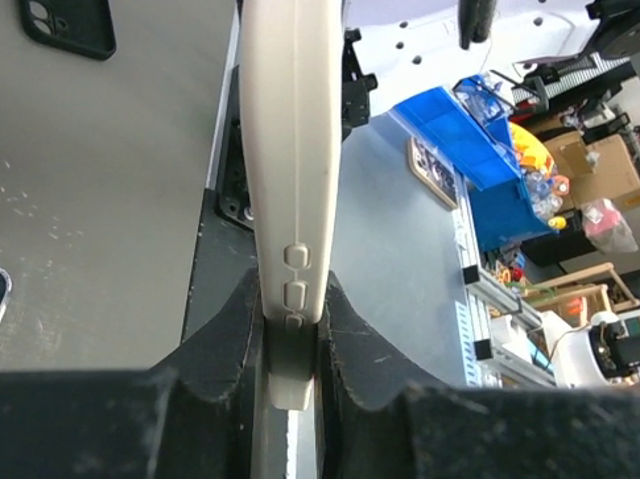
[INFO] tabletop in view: yes
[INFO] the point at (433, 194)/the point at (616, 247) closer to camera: the point at (433, 194)
